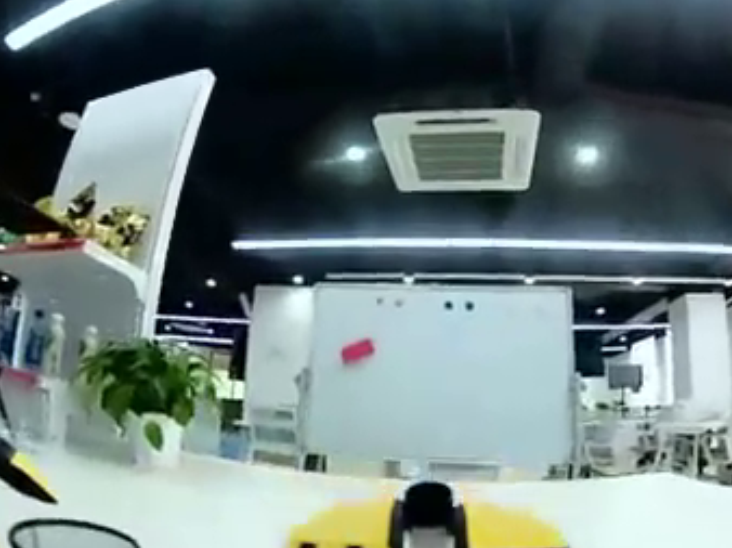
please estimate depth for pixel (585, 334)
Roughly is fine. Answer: The estimated depth of pixel (585, 334) from the camera is 547 cm.
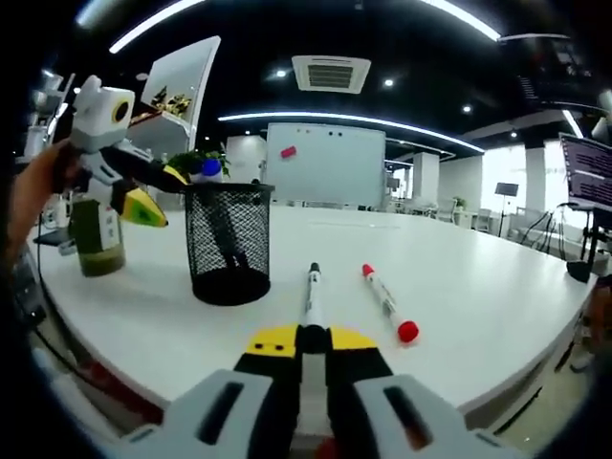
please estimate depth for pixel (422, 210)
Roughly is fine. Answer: The estimated depth of pixel (422, 210) from the camera is 400 cm.
